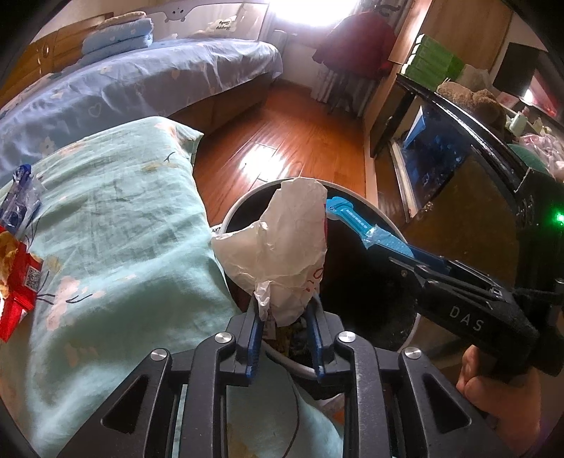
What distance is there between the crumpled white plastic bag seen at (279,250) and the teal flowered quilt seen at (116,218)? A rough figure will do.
~13 cm
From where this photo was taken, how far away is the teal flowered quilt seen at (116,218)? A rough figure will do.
~13 cm
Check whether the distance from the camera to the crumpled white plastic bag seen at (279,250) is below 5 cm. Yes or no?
no
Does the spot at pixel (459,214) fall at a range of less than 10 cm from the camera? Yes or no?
no
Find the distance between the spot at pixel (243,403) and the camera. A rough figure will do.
~9 cm
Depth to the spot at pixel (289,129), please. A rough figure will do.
~127 cm
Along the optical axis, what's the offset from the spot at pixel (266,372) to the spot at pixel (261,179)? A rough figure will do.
~82 cm
